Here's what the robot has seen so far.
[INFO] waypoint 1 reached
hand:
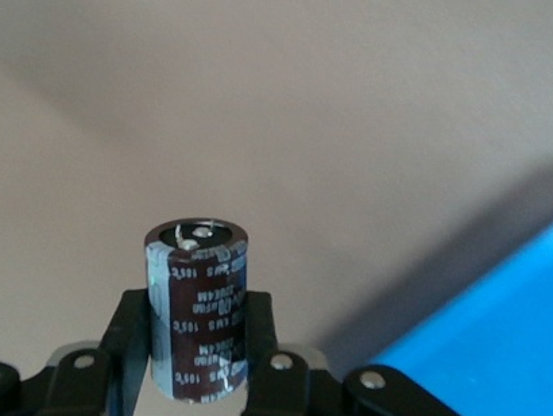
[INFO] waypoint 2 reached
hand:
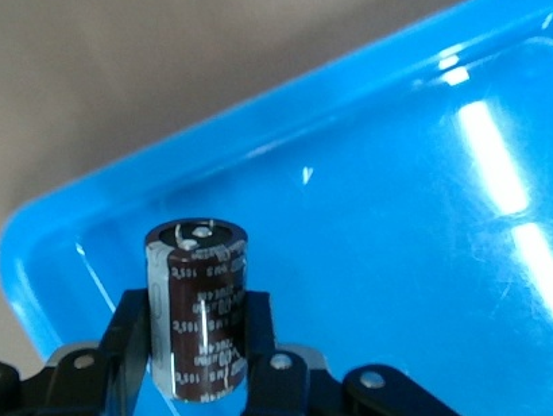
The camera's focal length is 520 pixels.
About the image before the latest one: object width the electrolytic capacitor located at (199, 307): 2.7 cm.
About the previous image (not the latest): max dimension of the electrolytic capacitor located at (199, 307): 5.3 cm.
